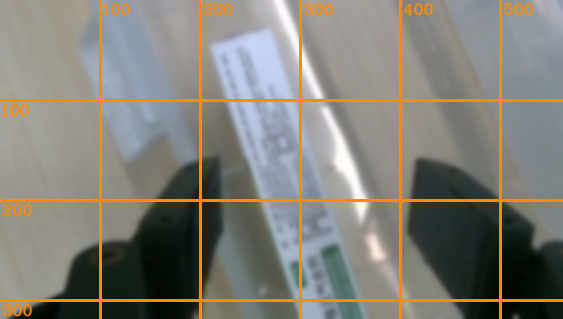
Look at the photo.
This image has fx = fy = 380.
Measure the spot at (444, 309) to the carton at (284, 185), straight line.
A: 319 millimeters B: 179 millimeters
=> B
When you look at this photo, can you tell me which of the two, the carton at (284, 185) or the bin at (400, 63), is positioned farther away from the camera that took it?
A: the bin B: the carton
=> A
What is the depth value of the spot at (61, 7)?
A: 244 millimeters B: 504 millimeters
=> A
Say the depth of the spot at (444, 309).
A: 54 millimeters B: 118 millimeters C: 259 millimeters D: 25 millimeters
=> C
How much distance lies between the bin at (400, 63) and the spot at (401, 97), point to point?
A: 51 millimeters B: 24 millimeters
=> B
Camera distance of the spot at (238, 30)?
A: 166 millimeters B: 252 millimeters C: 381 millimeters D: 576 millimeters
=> B
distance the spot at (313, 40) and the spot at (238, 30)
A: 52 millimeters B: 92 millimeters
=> A
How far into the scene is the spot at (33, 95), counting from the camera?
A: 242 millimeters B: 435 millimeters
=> A
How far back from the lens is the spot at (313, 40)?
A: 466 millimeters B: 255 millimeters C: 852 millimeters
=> B
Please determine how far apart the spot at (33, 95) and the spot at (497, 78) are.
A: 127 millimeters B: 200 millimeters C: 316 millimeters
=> C
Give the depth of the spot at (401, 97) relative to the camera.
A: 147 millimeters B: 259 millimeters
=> B
